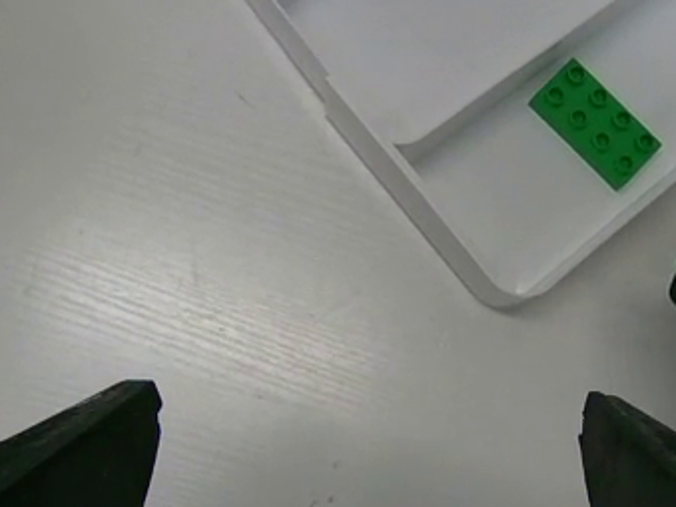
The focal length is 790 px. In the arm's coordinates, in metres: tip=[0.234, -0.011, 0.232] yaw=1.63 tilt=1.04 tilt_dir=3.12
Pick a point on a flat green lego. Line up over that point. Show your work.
Flat green lego: pixel (595, 122)
Where the gripper would land: (323, 425)
Error right in the picture: about 0.131 m
Error up in the picture: about 0.150 m
Picture right, in the arm's axes = (cos(yaw), sin(yaw)) = (cos(1.63), sin(1.63)) = (-0.059, 0.998)
Picture up, in the arm's axes = (-sin(yaw), cos(yaw)) = (-0.998, -0.059)
Move = error right * picture right + error up * picture up = 0.131 * (-0.059, 0.998) + 0.150 * (-0.998, -0.059) = (-0.157, 0.122) m
Target = tip + move = (0.234, -0.011) + (-0.157, 0.122) = (0.077, 0.111) m
Distance to move = sqrt((-0.157)^2 + 0.122^2) = 0.199 m
Lined up to begin with (within 0.02 m)? 0.199 >= 0.02, so no
